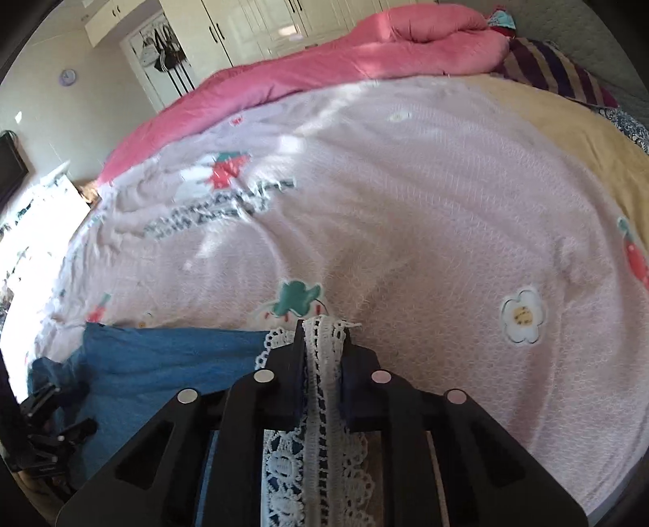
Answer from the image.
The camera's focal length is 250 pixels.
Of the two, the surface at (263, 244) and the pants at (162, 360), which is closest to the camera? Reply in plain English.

The nearer to the camera, of the surface at (263, 244) and the pants at (162, 360), is the pants at (162, 360).

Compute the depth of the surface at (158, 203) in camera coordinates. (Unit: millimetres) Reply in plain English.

The surface at (158, 203) appears at a camera distance of 344 millimetres.

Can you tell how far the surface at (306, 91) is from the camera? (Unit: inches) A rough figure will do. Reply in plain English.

In this image, the depth of the surface at (306, 91) is roughly 19 inches.

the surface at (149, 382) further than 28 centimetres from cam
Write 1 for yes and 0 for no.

0

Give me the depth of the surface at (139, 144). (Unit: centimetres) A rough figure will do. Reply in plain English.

The camera is separated from the surface at (139, 144) by 60 centimetres.

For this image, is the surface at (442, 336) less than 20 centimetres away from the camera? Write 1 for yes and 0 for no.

1

